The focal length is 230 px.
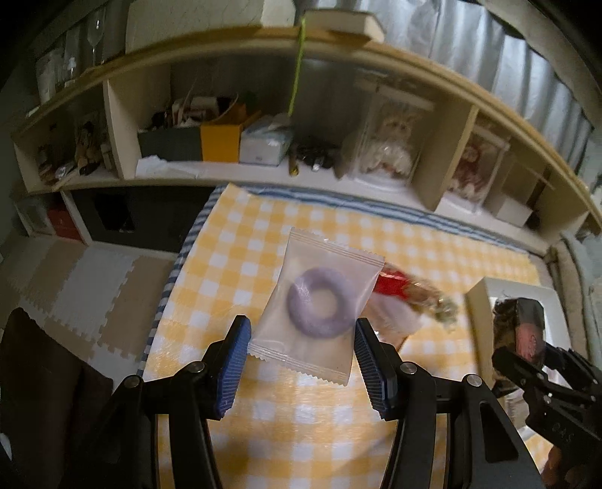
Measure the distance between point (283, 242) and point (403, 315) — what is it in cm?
18.7

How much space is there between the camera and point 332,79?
1.569ft

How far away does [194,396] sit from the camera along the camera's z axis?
2.36 inches

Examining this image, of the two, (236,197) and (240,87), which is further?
(240,87)

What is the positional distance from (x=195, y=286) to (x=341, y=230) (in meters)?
0.224

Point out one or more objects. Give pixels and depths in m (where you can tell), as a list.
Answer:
- checked table [233,271]: 0.290 m
- ring-sweet packet [318,301]

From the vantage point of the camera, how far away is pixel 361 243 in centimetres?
35.8

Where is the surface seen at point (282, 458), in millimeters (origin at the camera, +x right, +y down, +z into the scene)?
(-17, 187, 174)

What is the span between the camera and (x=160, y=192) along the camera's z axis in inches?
18.21

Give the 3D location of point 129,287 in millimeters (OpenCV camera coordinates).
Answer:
(-525, 77, 603)

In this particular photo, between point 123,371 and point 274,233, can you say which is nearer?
point 274,233

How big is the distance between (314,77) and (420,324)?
0.597 m

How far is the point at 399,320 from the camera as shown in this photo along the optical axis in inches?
10.53

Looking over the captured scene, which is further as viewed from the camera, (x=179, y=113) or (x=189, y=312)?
(x=179, y=113)

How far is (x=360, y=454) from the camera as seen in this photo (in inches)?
7.28

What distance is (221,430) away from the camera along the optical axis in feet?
0.591

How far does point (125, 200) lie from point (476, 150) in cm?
89.1

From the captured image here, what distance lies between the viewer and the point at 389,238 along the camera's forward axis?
372mm
